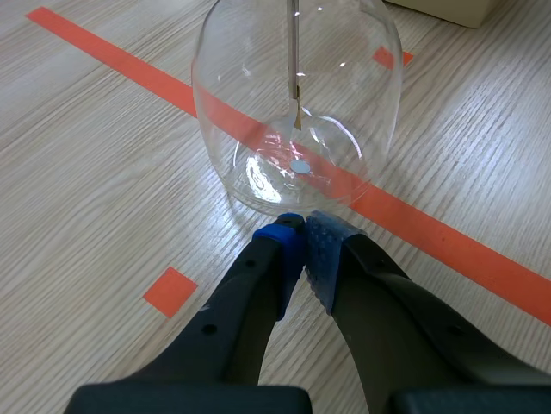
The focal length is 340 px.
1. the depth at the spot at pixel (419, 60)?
Measured from the camera, the spot at pixel (419, 60) is 23.3 cm away.
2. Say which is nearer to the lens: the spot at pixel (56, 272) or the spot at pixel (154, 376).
Comparing how far the spot at pixel (56, 272) and the spot at pixel (154, 376) are from the camera, the nearer is the spot at pixel (154, 376).
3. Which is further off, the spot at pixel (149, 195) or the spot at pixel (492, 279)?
Between the spot at pixel (492, 279) and the spot at pixel (149, 195), the one that lies farther from the camera is the spot at pixel (149, 195).
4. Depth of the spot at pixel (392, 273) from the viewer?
The spot at pixel (392, 273) lies at roughly 8.7 cm from the camera.
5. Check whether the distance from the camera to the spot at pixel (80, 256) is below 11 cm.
No.
